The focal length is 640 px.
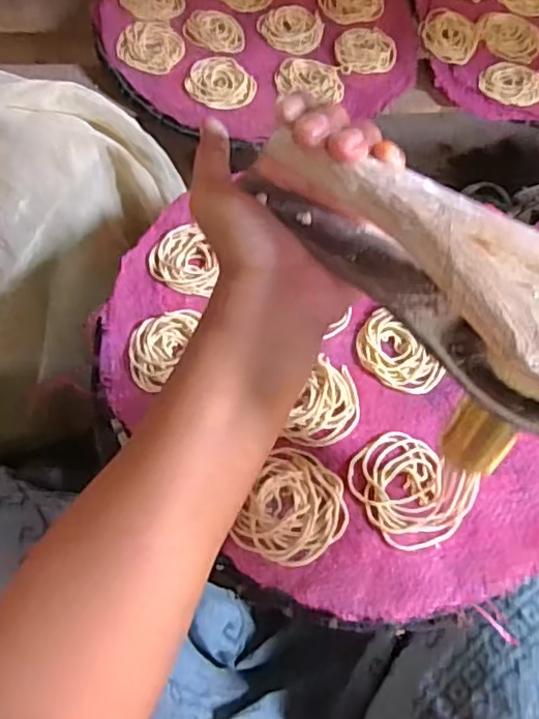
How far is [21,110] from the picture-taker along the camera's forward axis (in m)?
0.560

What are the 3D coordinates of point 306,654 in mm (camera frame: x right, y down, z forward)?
(34, 262, 581)

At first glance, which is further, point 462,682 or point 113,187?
point 113,187

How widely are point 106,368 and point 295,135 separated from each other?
8.76 inches

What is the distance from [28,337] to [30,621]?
414 millimetres

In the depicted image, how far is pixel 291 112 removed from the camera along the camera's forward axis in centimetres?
27.5

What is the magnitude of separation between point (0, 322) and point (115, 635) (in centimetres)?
40.7

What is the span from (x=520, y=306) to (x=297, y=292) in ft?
0.334

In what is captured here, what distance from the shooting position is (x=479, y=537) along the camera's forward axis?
37.9cm

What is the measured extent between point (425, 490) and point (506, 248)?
0.192 m

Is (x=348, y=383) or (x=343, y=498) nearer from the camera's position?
(x=343, y=498)

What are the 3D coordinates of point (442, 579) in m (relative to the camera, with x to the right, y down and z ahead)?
(0.098, 0.124, 0.363)

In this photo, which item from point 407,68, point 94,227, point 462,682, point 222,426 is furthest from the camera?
point 407,68

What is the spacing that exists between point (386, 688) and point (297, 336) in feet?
1.072

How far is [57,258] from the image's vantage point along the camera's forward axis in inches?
22.91

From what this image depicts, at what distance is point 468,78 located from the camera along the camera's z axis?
2.299ft

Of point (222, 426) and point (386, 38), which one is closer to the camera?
point (222, 426)

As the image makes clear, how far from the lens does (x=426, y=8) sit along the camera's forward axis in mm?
733

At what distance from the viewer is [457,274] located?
24.2cm

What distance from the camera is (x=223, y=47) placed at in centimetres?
68.6

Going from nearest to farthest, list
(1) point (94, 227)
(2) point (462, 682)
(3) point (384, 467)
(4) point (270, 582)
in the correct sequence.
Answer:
(4) point (270, 582)
(3) point (384, 467)
(2) point (462, 682)
(1) point (94, 227)

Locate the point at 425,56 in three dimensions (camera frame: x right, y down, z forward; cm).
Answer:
(17.9, -34.8, 70.6)

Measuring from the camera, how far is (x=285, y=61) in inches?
27.13
